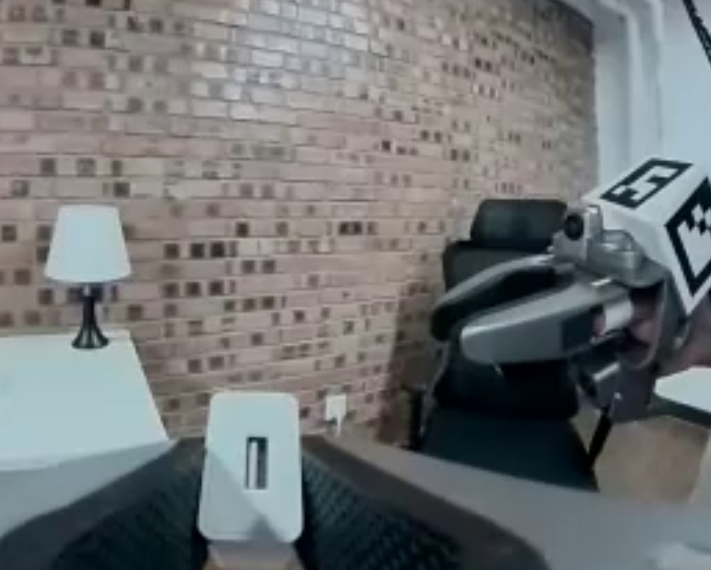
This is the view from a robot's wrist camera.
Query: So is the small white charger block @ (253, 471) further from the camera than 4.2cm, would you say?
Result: Yep.
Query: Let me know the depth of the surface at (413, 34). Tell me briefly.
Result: Measured from the camera, the surface at (413, 34) is 143.0cm away.
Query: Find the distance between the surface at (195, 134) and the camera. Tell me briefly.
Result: The camera is separated from the surface at (195, 134) by 103.9cm.
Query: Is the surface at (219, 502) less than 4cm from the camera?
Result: Nope.
